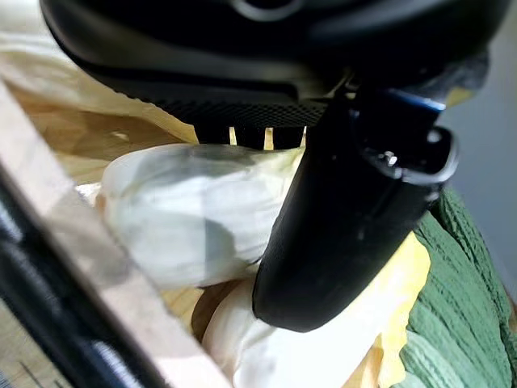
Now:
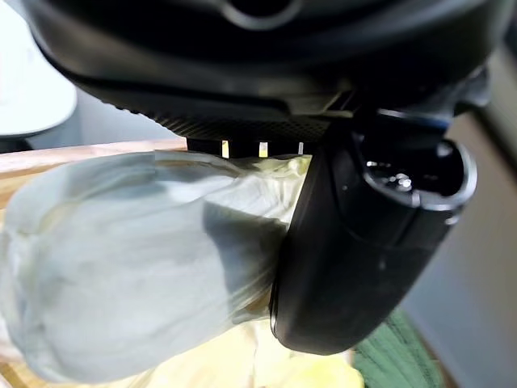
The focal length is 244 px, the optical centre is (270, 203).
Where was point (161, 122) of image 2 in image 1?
on the gripper
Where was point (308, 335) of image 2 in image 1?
on the gripper
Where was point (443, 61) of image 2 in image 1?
on the gripper
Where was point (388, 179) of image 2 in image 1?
on the gripper
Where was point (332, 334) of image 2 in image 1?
on the gripper
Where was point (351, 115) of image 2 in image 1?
on the gripper
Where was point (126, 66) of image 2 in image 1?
on the gripper
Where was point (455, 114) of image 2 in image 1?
on the gripper
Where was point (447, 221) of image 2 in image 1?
on the gripper
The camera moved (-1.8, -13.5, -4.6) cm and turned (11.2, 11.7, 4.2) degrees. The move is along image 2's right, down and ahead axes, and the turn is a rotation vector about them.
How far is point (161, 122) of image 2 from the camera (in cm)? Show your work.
Same point in image 1: it moves with the camera, so can't triangulate
Depth by eye ~ 7.6 cm
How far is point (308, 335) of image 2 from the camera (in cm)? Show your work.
Same point in image 1: it moves with the camera, so can't triangulate
Depth by eye ~ 7.4 cm
